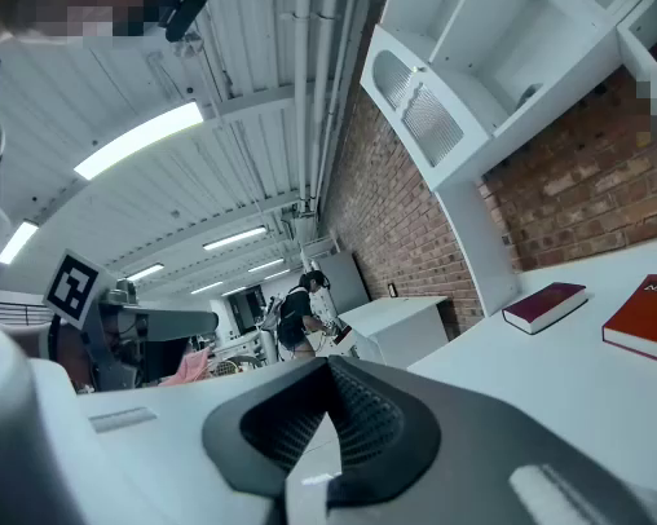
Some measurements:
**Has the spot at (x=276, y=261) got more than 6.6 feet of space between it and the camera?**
yep

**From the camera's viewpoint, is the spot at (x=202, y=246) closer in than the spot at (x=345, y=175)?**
nope

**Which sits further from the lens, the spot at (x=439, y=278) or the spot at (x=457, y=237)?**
spot at (x=439, y=278)

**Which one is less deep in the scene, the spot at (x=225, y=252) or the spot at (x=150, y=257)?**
spot at (x=150, y=257)

